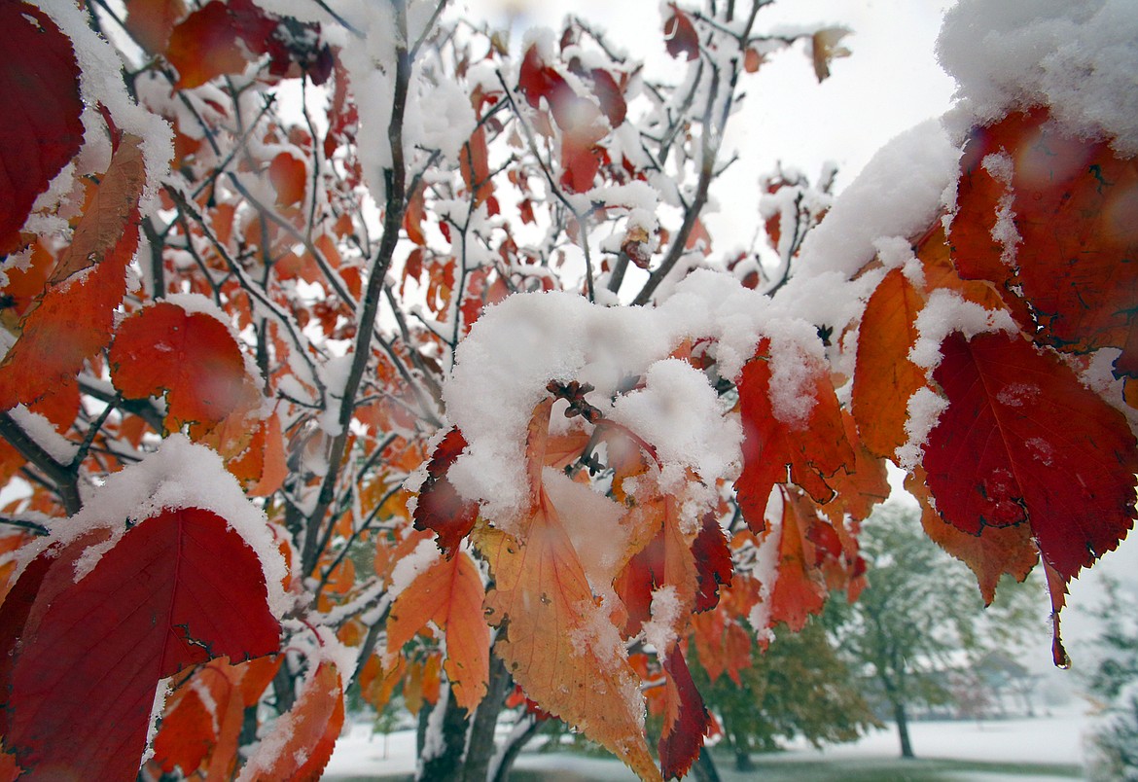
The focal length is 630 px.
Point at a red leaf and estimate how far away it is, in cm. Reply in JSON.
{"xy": [179, 363], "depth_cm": 29.3}
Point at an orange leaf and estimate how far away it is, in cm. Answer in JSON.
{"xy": [887, 365], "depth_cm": 18.3}
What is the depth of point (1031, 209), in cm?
14.5
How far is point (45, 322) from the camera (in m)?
0.171
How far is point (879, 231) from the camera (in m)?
0.196
